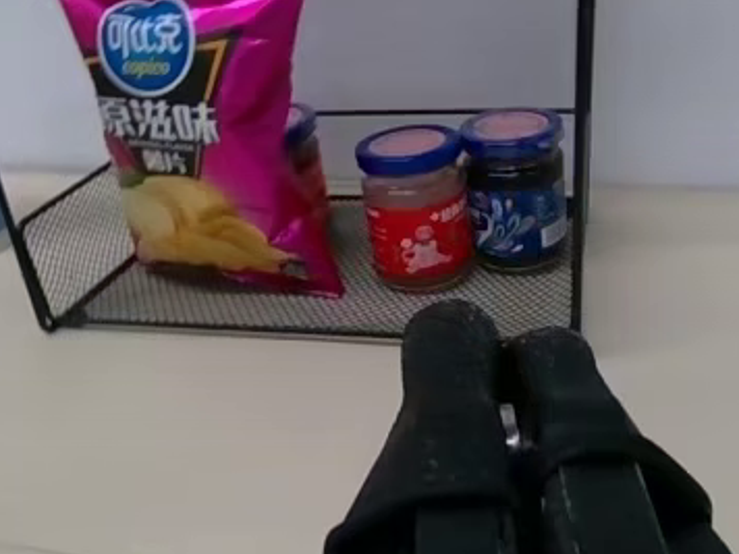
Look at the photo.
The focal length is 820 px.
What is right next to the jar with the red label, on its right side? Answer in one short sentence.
A dark jar with a blue label is next to it on the right.

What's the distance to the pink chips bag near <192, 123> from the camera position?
40.9 cm

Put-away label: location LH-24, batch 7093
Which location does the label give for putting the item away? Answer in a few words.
Location LH-24

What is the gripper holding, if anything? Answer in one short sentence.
The gripper is not holding anything.

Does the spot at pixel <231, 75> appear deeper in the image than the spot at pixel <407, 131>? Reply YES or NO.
NO

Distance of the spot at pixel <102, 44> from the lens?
41.4 cm

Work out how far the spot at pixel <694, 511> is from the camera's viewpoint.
6.9 cm

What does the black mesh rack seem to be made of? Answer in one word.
Metal

